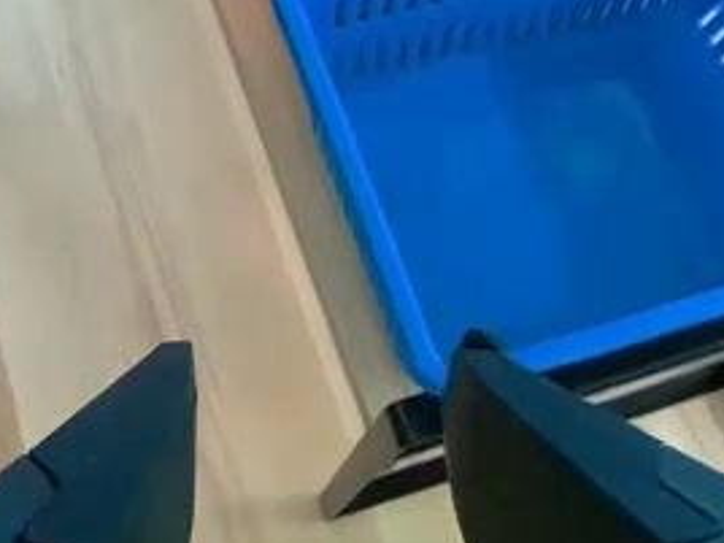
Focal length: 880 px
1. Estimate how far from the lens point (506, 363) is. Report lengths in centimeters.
10.2 cm
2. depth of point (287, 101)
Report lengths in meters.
0.423 m
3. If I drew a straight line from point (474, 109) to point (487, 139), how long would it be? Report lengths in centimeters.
1.6 cm
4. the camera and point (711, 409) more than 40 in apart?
No
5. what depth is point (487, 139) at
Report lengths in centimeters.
40.5 cm
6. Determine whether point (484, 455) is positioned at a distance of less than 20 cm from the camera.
Yes
